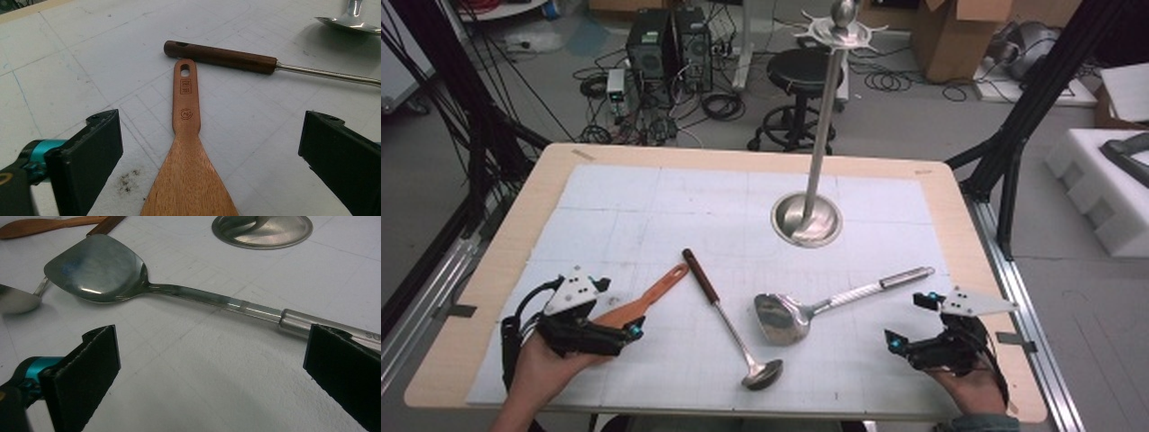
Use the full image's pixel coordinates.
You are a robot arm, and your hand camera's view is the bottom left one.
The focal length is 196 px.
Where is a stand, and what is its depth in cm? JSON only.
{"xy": [262, 230], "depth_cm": 27.2}
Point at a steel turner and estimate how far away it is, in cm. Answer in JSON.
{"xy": [107, 271], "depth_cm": 21.5}
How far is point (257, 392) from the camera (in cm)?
13.6
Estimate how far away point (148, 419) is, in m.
0.13
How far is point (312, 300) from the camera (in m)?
0.19
